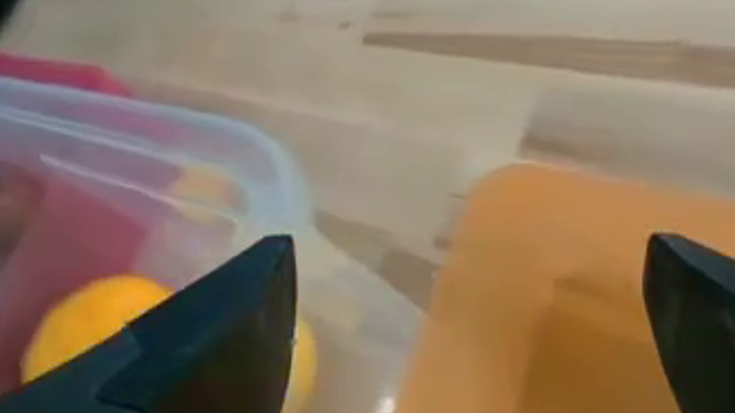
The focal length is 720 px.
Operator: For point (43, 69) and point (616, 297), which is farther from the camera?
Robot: The more distant is point (43, 69).
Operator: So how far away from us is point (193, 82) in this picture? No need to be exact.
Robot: Point (193, 82) sits about 443mm away.
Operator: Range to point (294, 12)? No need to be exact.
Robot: Depth: 415mm.
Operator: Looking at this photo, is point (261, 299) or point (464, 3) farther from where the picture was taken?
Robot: Point (464, 3), it's more distant.
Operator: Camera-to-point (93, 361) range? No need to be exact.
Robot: It's roughly 70mm from the lens.
